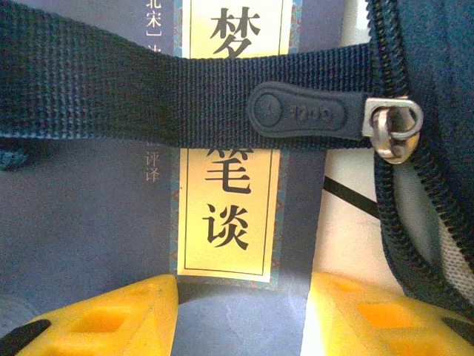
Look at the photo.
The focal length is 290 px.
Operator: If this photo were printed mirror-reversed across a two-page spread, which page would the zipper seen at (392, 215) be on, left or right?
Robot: left
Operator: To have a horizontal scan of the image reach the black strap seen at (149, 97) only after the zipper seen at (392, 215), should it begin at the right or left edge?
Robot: right
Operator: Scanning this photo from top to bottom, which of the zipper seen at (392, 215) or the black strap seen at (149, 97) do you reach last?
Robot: the zipper
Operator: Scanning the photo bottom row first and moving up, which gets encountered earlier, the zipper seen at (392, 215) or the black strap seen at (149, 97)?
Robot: the zipper
